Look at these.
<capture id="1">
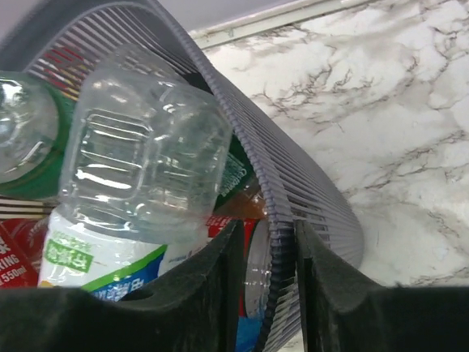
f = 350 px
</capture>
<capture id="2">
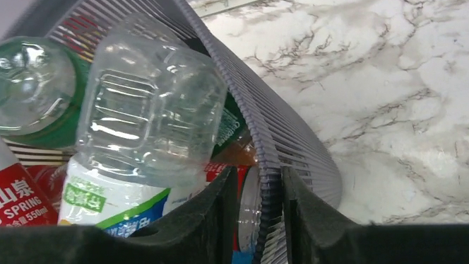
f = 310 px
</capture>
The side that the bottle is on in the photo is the left.
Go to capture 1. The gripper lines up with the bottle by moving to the left.
